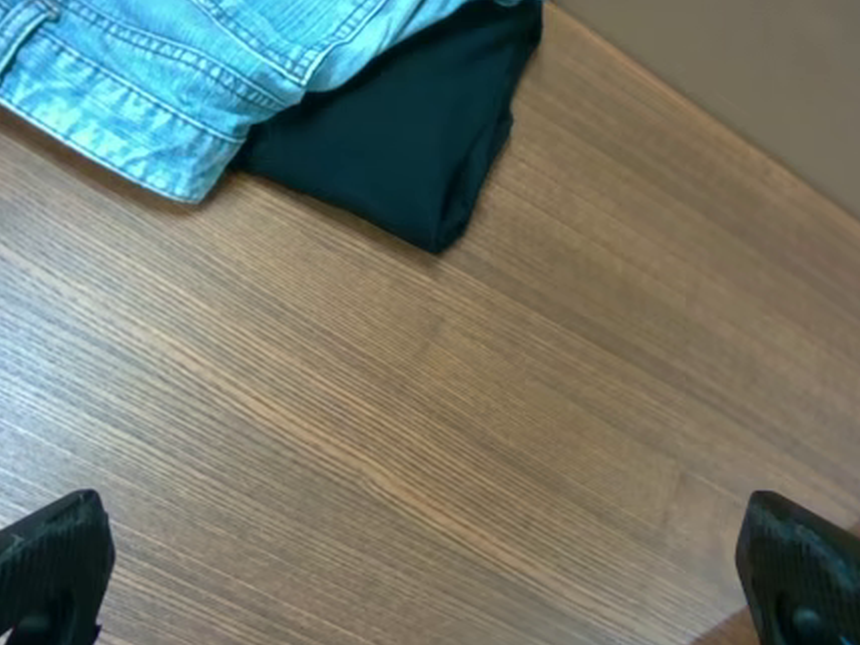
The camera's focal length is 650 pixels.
[request] which way to nudge the arm for the dark cloth at pixel (385,145), left or right
[reply] left
[request] how far ahead of the gripper tips is the dark cloth at pixel (385,145) along its axis
Answer in cm.
[reply] 27.0
